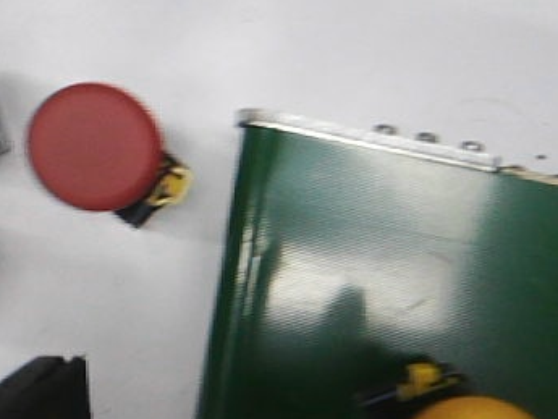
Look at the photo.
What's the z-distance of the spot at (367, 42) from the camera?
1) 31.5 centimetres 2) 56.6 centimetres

1) 31.5 centimetres

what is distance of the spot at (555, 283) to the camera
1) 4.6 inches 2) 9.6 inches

2) 9.6 inches

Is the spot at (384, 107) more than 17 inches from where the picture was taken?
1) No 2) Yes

1) No

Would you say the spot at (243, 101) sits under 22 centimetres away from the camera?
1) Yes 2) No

2) No

